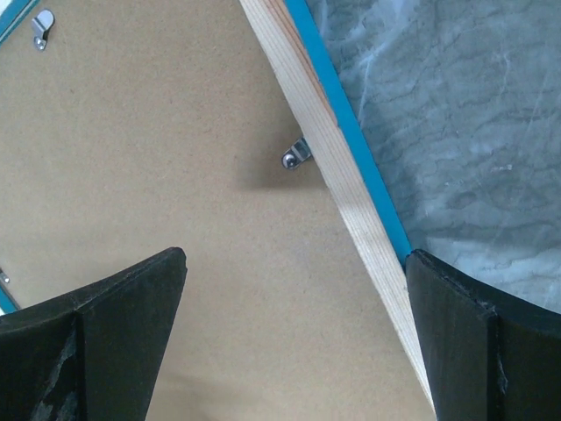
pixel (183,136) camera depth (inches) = 7.5
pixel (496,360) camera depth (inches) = 2.9
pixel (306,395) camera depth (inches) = 8.8
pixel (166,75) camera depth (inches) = 7.1
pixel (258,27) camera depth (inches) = 5.6
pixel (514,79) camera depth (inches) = 4.8
